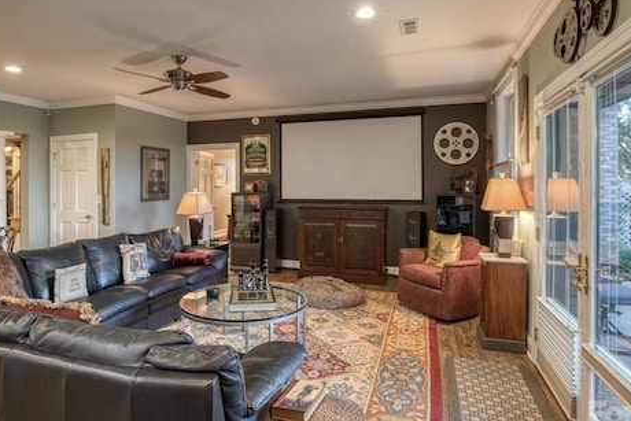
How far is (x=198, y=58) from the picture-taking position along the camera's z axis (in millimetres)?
3763

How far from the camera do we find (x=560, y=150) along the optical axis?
269 cm

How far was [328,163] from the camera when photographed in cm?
633

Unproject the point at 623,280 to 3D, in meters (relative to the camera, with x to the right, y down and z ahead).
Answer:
(1.44, 0.32, 1.94)

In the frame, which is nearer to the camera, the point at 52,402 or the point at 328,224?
the point at 52,402

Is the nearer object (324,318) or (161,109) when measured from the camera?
(324,318)

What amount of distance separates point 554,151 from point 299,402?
2.43 meters

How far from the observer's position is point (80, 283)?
10.7 ft

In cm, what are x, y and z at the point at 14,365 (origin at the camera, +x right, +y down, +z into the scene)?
(-107, 55, 134)

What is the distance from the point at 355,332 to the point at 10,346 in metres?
2.90

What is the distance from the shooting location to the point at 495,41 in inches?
140

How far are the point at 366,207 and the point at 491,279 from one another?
2.52 m

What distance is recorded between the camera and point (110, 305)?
3.09m

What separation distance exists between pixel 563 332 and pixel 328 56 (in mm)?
2975

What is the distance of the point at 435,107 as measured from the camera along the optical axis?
5.81 metres

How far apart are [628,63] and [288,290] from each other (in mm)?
2718

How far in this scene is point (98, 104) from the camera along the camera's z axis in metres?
5.39

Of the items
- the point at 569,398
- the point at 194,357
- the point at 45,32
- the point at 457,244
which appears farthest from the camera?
the point at 457,244

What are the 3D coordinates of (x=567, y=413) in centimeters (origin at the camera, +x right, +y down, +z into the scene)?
(149, 120, 249)

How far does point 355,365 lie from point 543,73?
2623 mm

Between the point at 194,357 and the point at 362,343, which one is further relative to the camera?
the point at 362,343

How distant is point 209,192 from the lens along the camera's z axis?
28.1ft

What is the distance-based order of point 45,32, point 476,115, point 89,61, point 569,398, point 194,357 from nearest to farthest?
point 194,357, point 569,398, point 45,32, point 89,61, point 476,115
